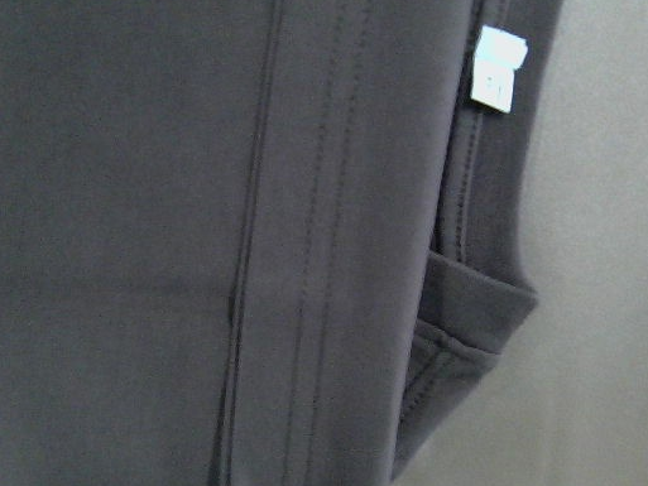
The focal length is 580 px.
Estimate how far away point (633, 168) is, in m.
0.158
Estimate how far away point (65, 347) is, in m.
0.146
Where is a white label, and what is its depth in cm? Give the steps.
Pixel: (500, 66)
Endpoints: (485, 105), (505, 32)
Apparent size = sqrt((505 - 485)^2 + (105 - 32)^2) = 76 px
Actual size ≈ 1.9 cm
Distance from the camera = focal length * actual size / apparent size = 580 * 1.9 / 76 = 14.5 cm
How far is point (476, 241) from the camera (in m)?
0.153
